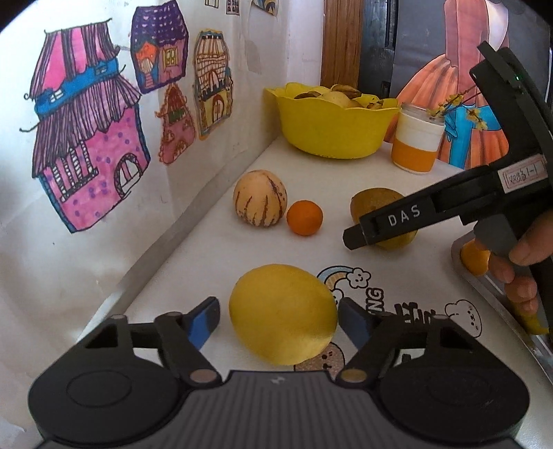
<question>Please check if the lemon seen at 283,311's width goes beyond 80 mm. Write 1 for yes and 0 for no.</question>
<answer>0</answer>
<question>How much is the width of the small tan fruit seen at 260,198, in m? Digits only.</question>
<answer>0.049</answer>
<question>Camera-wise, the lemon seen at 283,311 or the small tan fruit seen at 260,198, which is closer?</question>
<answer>lemon</answer>
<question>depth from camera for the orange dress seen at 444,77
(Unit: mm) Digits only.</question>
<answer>503</answer>
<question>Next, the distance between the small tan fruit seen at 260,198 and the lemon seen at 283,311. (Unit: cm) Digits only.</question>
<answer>12.6</answer>
